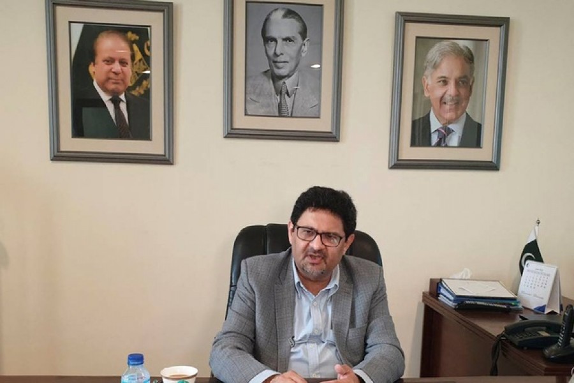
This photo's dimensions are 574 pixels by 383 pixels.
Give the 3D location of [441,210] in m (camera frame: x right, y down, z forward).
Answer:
(0.80, 0.10, 2.18)

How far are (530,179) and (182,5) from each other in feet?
6.49

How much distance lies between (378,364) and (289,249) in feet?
1.62

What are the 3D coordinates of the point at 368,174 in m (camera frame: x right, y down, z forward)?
(0.42, -0.09, 2.13)

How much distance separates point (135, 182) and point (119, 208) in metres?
0.15

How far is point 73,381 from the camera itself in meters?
1.08

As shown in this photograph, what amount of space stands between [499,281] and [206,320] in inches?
60.2

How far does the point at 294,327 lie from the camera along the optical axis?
4.65ft

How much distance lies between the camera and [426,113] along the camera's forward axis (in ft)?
6.97

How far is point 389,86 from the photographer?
2105mm

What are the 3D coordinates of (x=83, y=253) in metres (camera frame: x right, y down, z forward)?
(-1.00, 0.31, 2.06)

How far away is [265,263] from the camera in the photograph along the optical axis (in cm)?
146

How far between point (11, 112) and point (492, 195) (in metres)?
2.42

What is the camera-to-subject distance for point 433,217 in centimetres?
218

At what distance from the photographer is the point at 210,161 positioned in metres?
2.07

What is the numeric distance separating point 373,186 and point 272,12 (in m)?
0.99

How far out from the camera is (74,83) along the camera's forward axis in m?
1.97

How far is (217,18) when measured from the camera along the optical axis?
2.01 m
